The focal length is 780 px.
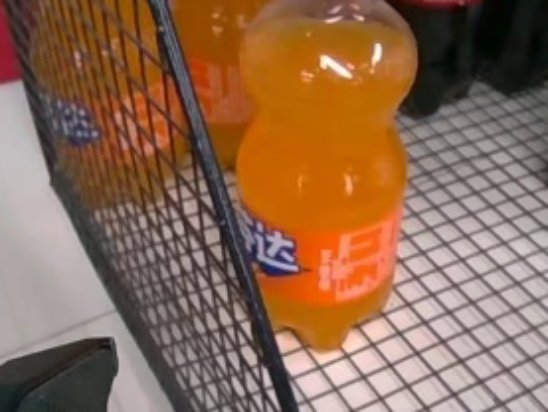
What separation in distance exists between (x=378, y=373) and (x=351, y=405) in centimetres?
2.0

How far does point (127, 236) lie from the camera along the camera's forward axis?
28.7 centimetres

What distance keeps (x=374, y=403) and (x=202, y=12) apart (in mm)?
178

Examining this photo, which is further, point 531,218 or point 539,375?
point 531,218

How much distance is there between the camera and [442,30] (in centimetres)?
39.8

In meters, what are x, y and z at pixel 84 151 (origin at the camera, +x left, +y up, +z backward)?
(0.074, 0.021, -0.312)

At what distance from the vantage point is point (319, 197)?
0.265 m

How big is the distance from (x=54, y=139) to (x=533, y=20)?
0.837ft

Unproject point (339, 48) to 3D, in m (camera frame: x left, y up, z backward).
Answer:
(-0.020, 0.047, -0.241)

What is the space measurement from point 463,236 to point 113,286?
16.2 cm

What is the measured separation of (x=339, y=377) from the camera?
0.299 m

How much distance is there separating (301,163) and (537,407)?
12.9cm

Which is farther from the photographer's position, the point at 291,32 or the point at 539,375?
the point at 539,375

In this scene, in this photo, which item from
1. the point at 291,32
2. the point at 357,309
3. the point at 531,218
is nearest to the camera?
the point at 291,32

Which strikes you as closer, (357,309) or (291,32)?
(291,32)

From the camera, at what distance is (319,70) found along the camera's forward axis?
0.792 feet

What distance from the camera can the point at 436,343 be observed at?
0.309 m

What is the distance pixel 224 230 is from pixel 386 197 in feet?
0.383

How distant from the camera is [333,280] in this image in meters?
0.281

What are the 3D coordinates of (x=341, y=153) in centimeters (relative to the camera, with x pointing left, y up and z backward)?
(-2.2, 1.7, -25.8)

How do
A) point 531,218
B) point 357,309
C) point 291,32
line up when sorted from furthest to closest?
point 531,218 → point 357,309 → point 291,32

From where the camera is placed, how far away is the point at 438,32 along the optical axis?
1.307ft

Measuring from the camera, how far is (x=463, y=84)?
1.405 ft
